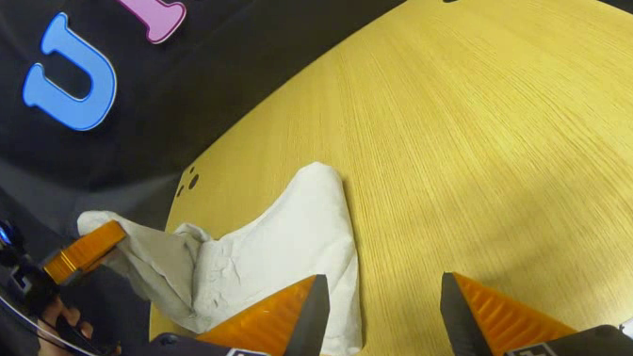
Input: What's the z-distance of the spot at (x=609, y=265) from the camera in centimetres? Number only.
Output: 12.4
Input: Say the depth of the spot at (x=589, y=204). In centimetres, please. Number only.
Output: 15.7
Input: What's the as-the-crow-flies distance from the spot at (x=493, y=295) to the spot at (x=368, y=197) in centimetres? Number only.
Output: 23.5
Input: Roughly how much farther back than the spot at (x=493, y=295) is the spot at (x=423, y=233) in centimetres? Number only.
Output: 15.3
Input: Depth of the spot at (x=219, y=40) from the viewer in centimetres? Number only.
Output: 61.4
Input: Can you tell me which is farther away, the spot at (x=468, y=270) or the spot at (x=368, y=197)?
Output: spot at (x=368, y=197)
